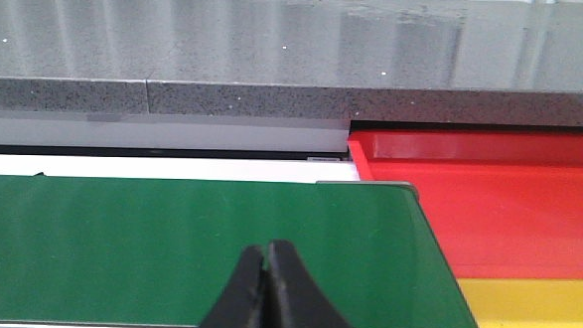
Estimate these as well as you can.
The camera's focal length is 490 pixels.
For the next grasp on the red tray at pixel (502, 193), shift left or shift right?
Right for the red tray at pixel (502, 193).
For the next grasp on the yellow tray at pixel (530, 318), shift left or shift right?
Right for the yellow tray at pixel (530, 318).
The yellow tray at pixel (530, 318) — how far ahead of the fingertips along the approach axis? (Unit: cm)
17.3 centimetres in the pointing direction.
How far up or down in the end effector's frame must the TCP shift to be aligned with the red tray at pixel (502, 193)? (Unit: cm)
It's 14.3 centimetres down.
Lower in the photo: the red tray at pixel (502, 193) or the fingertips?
In the photo, the fingertips appear lower than the red tray at pixel (502, 193).
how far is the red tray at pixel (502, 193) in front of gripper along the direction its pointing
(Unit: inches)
13.4 inches along the approach axis.
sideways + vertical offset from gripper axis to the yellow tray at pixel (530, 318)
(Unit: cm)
Shift 18.2 centimetres right and 15.6 centimetres down.
